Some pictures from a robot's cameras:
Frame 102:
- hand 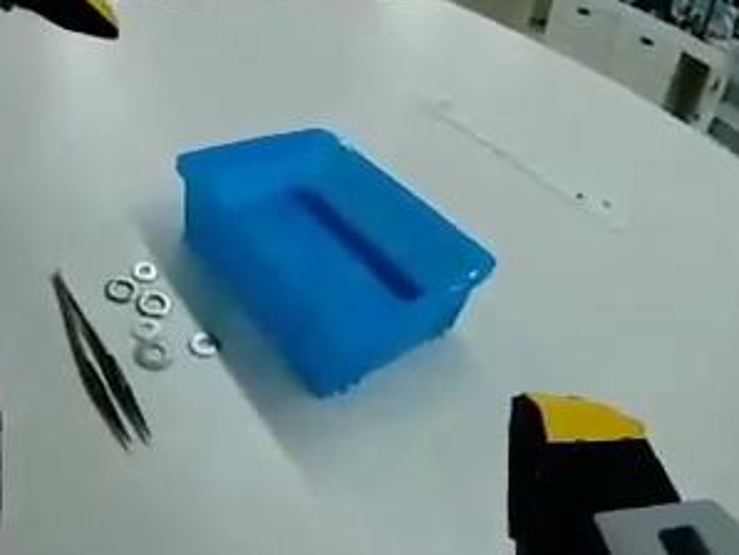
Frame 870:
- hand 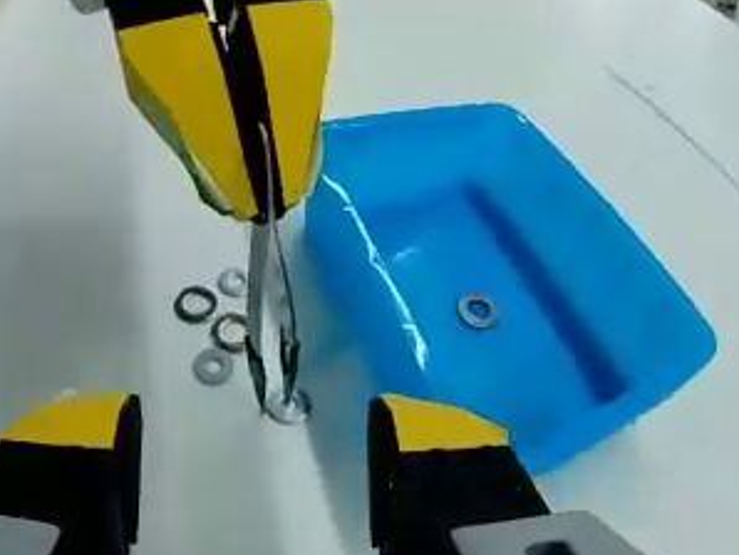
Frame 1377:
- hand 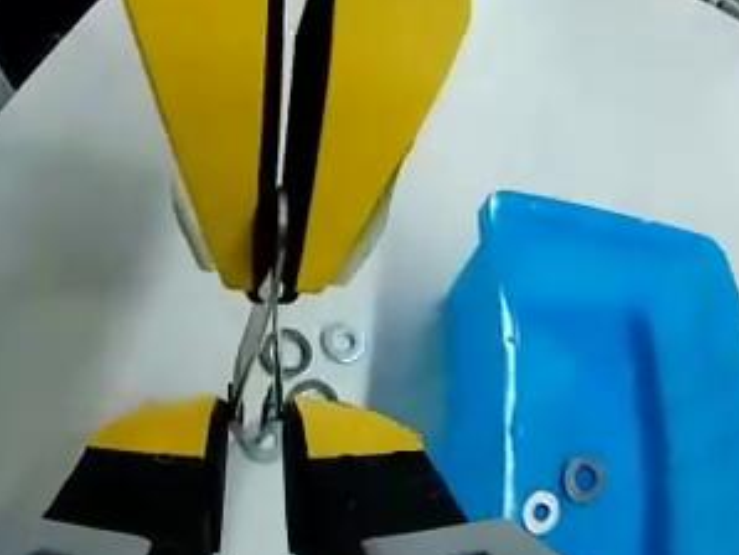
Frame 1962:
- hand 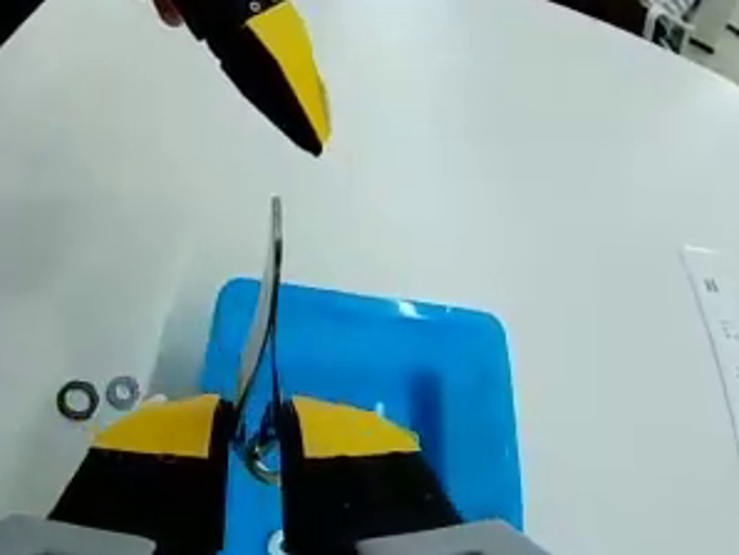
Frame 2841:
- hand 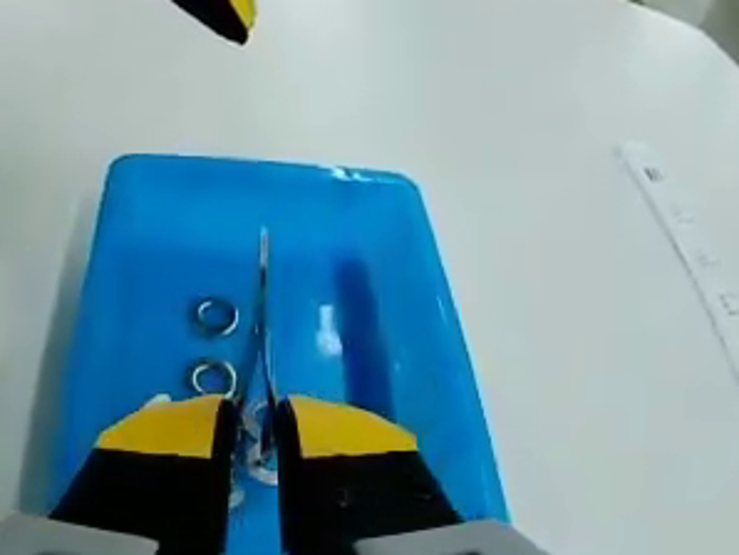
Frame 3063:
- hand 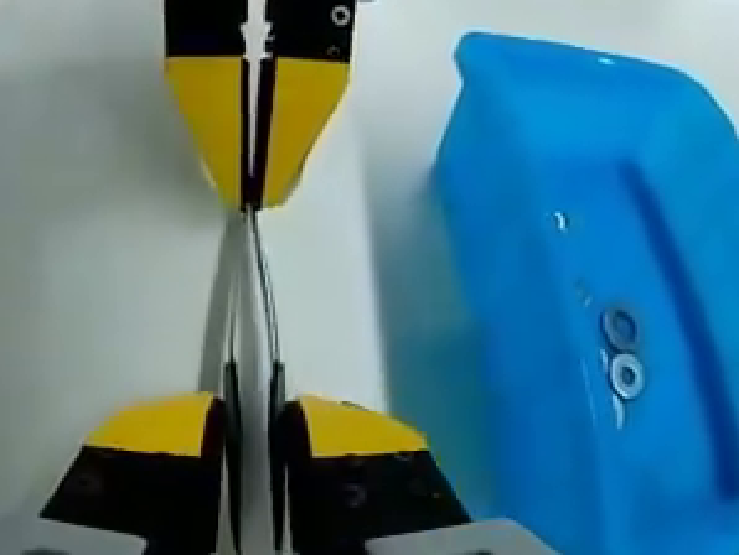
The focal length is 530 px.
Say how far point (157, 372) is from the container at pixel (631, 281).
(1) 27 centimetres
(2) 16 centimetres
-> 2
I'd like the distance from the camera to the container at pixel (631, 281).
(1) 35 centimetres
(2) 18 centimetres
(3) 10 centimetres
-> 2
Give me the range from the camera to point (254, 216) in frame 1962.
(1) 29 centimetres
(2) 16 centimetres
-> 1
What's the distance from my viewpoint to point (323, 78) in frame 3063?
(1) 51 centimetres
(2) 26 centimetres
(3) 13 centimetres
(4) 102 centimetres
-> 3
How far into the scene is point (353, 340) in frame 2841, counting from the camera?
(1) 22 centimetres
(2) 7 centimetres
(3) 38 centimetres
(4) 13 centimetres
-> 1
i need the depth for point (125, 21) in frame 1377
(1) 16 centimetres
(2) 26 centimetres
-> 2
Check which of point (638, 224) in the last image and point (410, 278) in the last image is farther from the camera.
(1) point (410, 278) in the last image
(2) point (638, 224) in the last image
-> 2
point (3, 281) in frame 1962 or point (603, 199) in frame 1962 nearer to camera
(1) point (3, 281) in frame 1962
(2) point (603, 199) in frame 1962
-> 1
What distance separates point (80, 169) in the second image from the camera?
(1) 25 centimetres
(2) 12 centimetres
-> 1
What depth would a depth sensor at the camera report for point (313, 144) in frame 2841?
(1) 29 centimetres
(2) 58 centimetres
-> 1
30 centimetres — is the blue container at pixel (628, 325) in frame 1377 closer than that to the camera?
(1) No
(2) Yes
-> 2
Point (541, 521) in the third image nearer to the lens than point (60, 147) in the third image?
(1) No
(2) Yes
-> 2
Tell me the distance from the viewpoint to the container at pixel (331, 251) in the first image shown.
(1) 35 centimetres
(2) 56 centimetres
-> 1
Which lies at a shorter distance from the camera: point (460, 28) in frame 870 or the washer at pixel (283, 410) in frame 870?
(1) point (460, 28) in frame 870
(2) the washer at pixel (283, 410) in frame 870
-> 2
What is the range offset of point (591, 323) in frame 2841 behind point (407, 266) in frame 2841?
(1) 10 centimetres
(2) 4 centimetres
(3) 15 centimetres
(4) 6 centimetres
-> 4
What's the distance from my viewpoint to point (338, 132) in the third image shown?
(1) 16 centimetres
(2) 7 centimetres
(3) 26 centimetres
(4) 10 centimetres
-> 2
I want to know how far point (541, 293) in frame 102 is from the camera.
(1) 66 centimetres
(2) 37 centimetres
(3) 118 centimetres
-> 2
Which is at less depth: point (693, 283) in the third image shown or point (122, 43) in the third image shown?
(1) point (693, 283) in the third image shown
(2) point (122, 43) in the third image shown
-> 1
